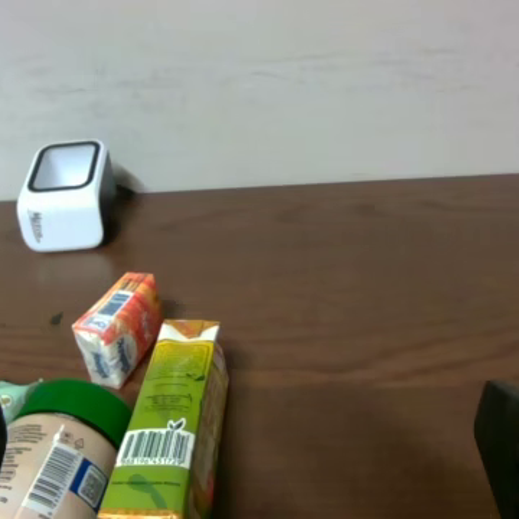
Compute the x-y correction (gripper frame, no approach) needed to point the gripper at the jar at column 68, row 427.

Left: 0.079 metres / down: 0.096 metres

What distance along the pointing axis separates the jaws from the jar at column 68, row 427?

0.097 metres

